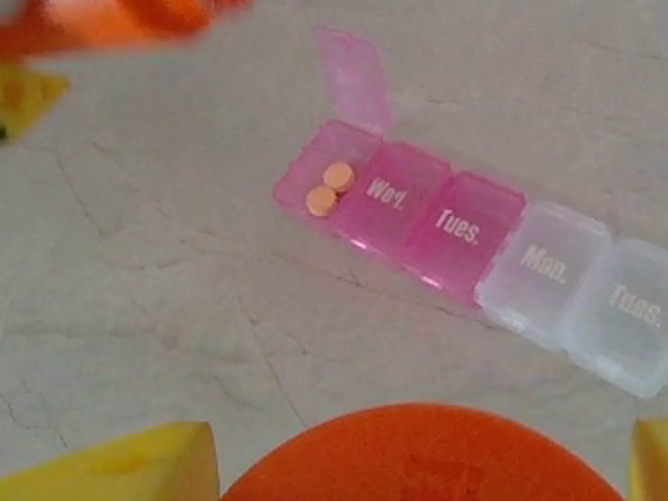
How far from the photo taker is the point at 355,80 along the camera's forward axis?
12.87 inches

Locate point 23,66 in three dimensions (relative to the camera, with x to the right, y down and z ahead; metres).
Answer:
(-0.093, -0.055, 0.242)

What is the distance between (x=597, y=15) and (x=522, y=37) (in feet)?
0.10

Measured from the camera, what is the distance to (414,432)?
0.258 ft

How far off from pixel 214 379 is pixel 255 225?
60 millimetres

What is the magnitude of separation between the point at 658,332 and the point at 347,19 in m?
0.19

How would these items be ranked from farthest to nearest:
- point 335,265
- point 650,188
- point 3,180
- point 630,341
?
1. point 3,180
2. point 335,265
3. point 650,188
4. point 630,341

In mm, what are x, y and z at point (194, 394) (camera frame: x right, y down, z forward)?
(-47, 48, 283)

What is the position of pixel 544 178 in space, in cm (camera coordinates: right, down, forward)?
(7.4, -2.5, 27.6)

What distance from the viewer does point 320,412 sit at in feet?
0.87

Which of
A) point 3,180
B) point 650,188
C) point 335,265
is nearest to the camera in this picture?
point 650,188

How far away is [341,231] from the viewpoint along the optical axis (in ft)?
0.89

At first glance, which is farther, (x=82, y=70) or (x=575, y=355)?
(x=82, y=70)

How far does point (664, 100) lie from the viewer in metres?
0.27

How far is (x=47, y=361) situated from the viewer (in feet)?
1.02

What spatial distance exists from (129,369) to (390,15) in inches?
7.01

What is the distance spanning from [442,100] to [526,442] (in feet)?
0.80

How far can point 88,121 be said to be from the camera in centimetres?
36.8

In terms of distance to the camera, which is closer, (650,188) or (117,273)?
(650,188)

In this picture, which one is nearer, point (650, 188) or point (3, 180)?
point (650, 188)

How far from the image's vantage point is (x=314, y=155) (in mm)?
287

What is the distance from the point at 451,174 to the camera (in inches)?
10.35

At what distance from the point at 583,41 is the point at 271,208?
137 millimetres
